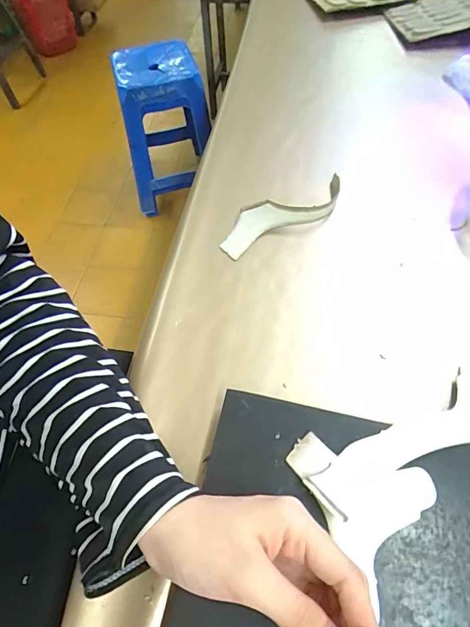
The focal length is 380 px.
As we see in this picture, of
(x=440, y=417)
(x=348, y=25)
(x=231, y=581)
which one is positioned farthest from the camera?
(x=348, y=25)

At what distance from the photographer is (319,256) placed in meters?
0.409

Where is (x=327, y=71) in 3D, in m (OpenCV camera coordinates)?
(0.151, -0.394, 0.620)

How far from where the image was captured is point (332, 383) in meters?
0.329

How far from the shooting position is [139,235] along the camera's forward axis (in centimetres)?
134.2

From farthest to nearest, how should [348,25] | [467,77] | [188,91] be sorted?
[188,91] > [348,25] > [467,77]

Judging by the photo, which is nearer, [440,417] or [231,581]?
[231,581]

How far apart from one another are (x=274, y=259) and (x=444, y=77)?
0.405 metres

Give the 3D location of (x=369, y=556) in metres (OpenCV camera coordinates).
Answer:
(0.086, 0.155, 0.243)

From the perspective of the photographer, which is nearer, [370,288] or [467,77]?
[370,288]

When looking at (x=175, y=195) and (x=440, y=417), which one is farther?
(x=175, y=195)

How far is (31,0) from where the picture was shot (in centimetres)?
183.0

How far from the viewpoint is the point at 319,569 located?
19.5 cm

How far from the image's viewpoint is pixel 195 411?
322mm

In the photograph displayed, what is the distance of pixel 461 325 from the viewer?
34.9cm

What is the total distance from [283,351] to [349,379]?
0.204ft

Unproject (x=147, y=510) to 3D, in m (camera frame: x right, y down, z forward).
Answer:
(-0.050, 0.114, 0.220)

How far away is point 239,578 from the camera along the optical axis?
0.619ft

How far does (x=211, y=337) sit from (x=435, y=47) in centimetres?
58.2

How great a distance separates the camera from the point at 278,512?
0.212 meters

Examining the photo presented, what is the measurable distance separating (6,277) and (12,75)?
2167 mm

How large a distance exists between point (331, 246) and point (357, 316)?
0.092 m

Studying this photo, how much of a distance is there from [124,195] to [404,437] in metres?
1.309
